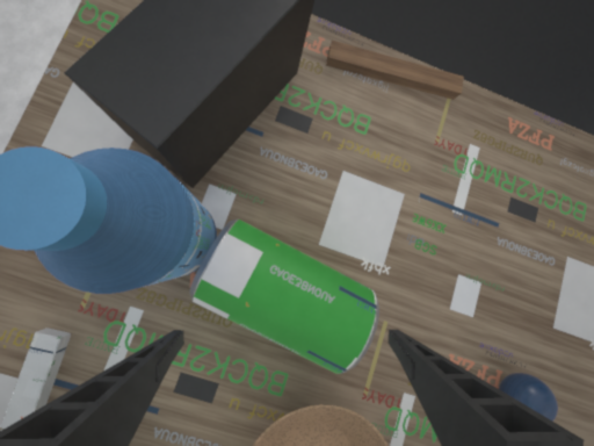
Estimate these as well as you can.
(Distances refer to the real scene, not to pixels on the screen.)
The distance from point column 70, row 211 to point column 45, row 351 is 0.195 meters.
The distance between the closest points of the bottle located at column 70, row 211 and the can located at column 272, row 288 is 0.004 meters.
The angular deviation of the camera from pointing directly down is 10 degrees.
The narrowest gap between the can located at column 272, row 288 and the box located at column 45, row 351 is 0.099 meters.
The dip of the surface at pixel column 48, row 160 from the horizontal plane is 0 degrees.
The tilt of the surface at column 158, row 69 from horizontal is 0 degrees.
